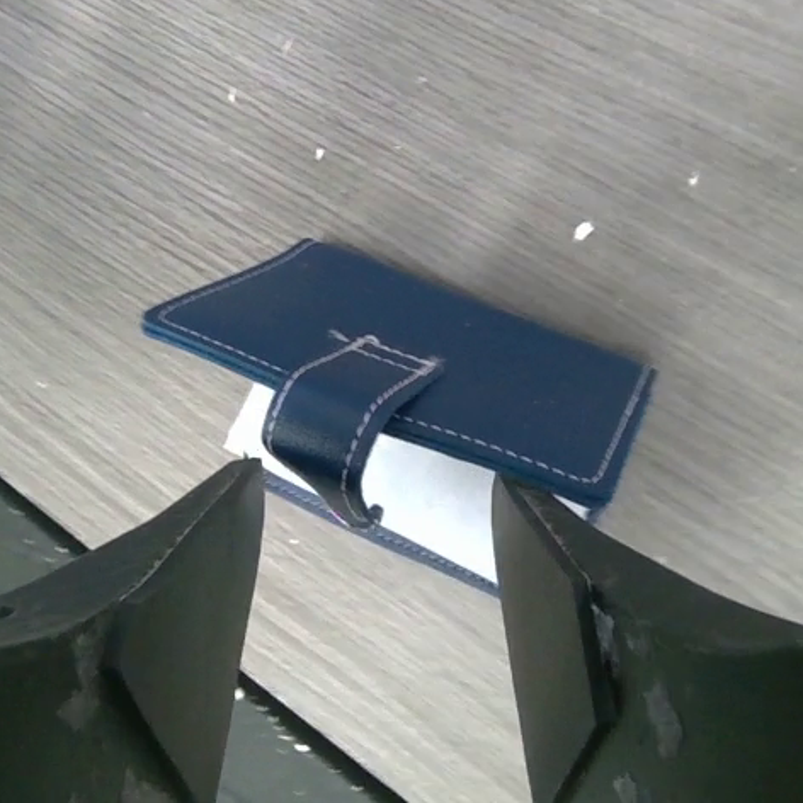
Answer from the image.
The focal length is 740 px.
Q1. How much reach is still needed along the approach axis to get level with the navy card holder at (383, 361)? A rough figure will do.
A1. 1 in

